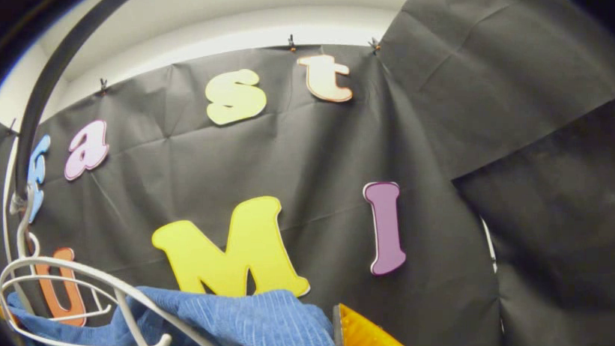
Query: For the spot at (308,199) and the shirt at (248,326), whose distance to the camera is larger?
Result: the spot at (308,199)
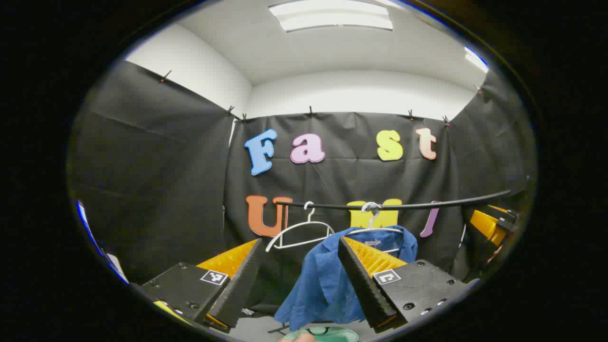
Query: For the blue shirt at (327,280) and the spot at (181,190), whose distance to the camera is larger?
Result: the spot at (181,190)
